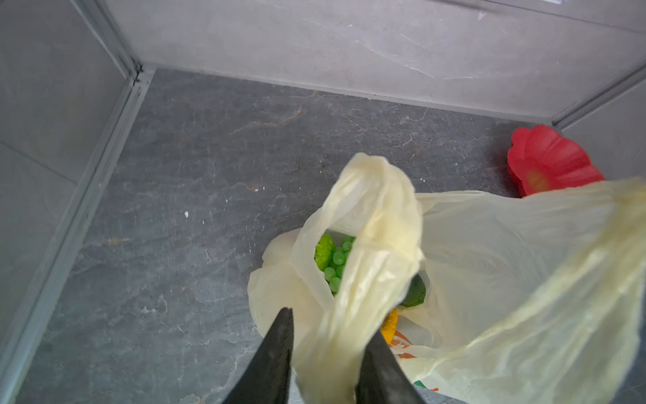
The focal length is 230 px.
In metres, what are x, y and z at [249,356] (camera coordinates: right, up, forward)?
(-0.114, -0.239, 0.351)

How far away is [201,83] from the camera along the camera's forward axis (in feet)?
1.739

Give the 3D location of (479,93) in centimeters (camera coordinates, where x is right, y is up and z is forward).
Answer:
(42.7, 25.2, 61.4)

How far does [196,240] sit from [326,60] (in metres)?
0.458

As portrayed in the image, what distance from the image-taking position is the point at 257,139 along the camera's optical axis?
19.55 inches

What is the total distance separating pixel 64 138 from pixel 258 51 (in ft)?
1.334

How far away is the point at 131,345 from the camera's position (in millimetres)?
335

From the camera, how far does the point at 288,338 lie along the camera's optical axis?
0.243 feet

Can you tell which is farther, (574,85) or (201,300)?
(574,85)

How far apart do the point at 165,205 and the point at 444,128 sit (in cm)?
66.0

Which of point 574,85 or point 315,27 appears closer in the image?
point 315,27

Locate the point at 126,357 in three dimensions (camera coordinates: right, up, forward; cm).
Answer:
(-28.7, -22.4, 32.9)

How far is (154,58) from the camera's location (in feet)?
1.766

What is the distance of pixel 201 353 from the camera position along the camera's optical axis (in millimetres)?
344

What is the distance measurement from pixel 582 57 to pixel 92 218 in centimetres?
106.8

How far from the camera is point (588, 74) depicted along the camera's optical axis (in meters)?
0.563

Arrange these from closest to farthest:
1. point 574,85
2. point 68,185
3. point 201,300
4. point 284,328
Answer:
point 284,328, point 201,300, point 68,185, point 574,85

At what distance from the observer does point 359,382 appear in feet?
0.234

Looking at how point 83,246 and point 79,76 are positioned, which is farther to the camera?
point 79,76

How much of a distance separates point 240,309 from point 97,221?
286 mm

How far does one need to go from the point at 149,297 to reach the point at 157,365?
0.299 ft

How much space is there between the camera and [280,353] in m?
0.067

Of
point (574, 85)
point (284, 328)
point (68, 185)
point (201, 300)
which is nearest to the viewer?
point (284, 328)
